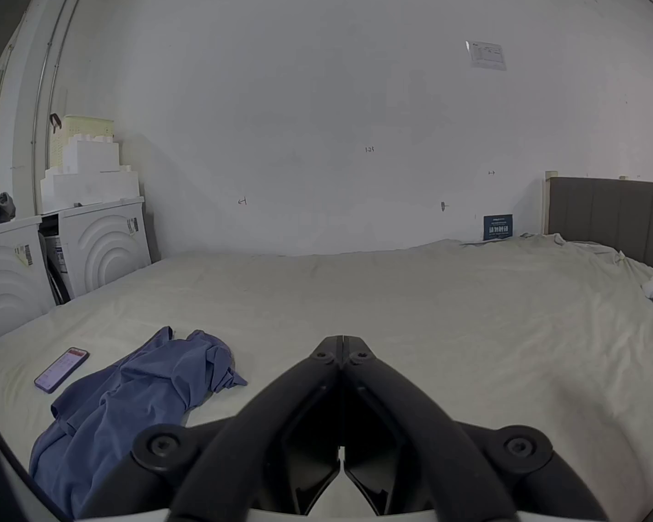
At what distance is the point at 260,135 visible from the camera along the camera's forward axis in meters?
1.130

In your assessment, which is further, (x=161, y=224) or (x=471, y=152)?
(x=161, y=224)

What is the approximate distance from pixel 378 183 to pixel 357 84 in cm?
48.9

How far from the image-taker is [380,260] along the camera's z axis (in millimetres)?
976

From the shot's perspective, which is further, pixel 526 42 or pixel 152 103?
pixel 152 103

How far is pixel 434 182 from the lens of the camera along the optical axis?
1.101 metres

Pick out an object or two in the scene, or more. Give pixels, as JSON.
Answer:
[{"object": "short-sleeved shirt", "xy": [126, 401]}, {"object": "phone", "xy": [62, 368]}]

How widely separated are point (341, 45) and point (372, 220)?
882 mm

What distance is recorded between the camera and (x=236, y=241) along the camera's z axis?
1.301 metres

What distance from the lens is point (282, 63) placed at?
100.4 cm

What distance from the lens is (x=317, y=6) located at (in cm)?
87.6

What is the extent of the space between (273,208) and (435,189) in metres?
0.782

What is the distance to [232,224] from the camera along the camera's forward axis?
50.33 inches

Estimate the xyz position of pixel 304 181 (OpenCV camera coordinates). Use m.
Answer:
(-0.108, -0.370, 1.173)

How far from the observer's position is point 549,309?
0.457m

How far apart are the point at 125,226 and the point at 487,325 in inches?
59.73

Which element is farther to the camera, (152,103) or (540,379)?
(152,103)

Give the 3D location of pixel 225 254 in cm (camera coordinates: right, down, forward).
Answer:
(-50.1, -2.1, 122.9)
